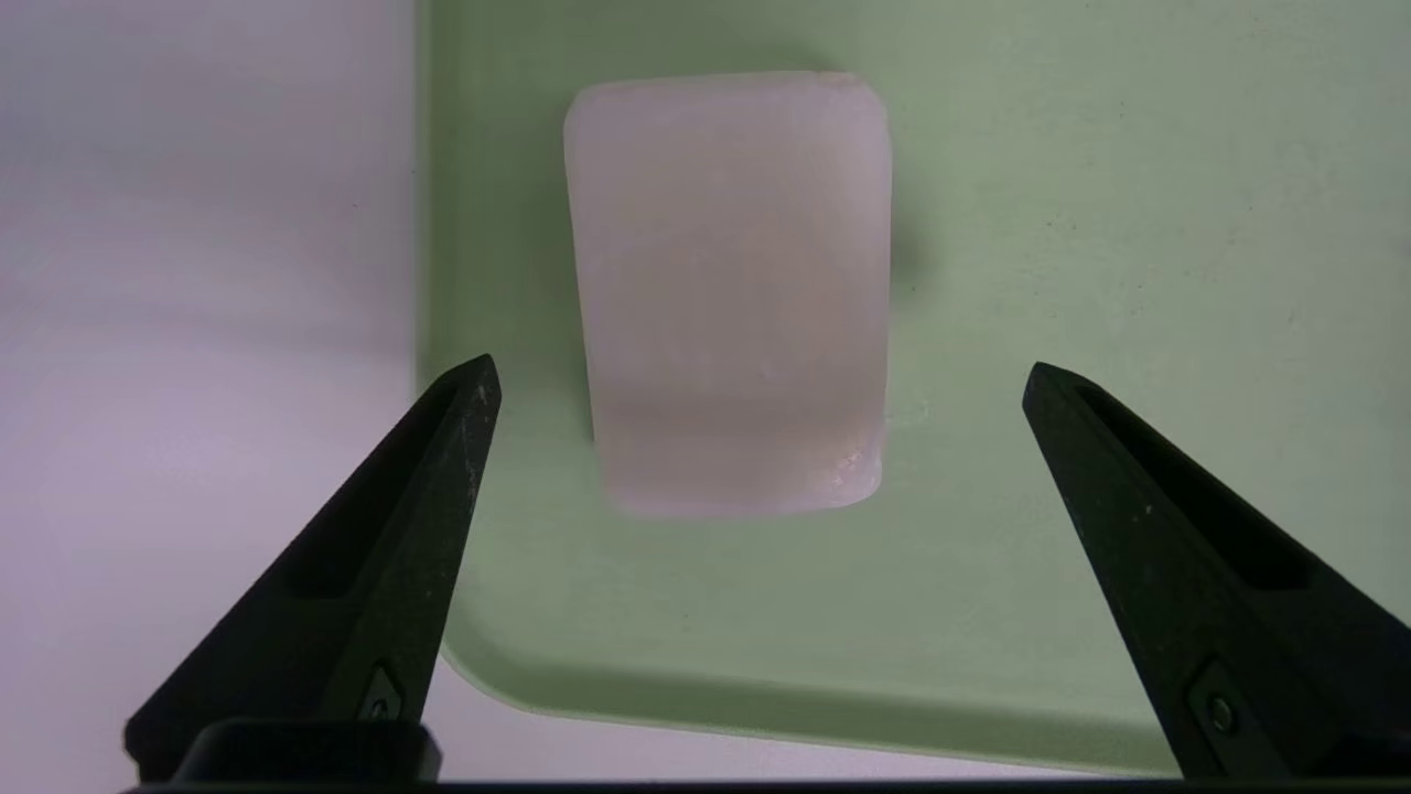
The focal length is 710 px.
**What's the physical length of the white soap bar at (728, 277)?**
8.4 cm

**Is the white soap bar at (728, 277) small enough across to fit a 3 cm opening? Answer yes or no.**
no

